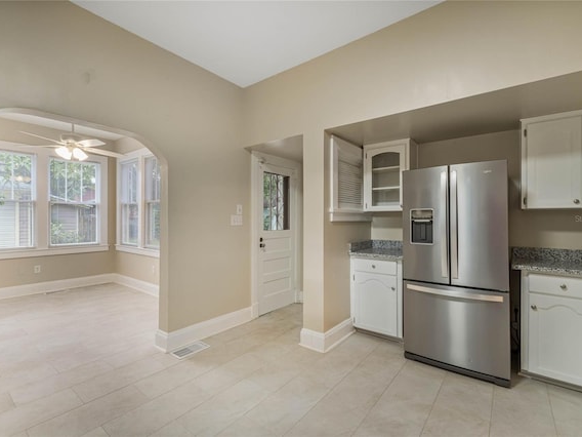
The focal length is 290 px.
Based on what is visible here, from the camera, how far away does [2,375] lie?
230 centimetres

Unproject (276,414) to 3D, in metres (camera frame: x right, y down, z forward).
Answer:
(-0.10, 1.31, 1.92)

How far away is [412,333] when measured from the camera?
2694 mm

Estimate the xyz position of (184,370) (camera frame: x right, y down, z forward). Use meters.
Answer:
(-0.92, 1.31, 2.46)

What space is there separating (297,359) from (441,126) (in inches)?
103

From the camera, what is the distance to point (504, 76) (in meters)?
2.04

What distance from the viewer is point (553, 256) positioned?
8.97 feet

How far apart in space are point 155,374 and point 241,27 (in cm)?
303

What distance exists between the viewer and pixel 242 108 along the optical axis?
3616 millimetres

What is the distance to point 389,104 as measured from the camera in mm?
2504

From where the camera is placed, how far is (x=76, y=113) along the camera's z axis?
2220mm

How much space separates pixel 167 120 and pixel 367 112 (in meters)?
1.94

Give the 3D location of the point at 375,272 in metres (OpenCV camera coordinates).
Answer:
(0.92, 0.59, 3.18)

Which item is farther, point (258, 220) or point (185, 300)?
point (258, 220)

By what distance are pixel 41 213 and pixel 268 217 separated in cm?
405

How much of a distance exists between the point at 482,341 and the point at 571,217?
1.44 m

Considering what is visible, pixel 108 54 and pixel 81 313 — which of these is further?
pixel 81 313

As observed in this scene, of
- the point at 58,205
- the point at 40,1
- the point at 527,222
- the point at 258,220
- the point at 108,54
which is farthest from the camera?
the point at 58,205

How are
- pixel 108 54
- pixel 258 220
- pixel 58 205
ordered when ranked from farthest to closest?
pixel 58 205, pixel 258 220, pixel 108 54

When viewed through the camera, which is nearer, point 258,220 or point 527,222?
point 527,222

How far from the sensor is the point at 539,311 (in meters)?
2.32

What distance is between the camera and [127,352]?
110 inches

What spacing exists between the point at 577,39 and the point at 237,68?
9.05 ft
